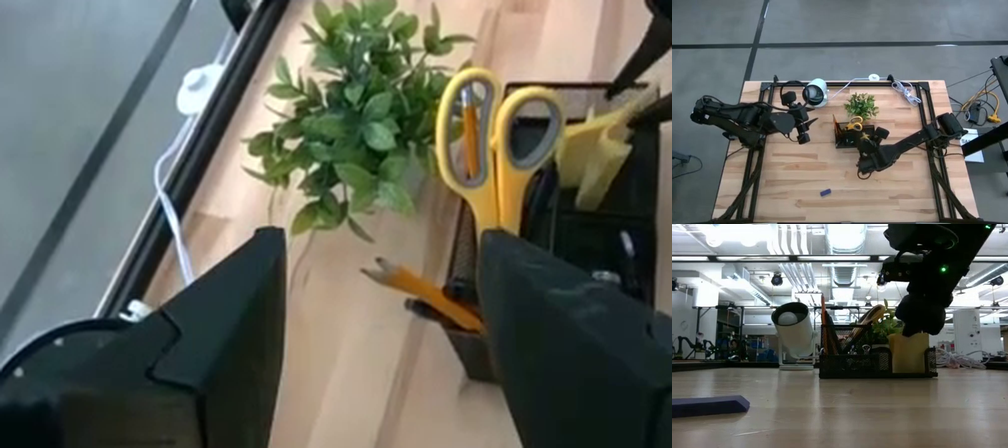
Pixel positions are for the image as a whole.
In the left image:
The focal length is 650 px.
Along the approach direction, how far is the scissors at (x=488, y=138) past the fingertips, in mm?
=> ~248 mm
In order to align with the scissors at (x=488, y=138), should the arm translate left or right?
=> right
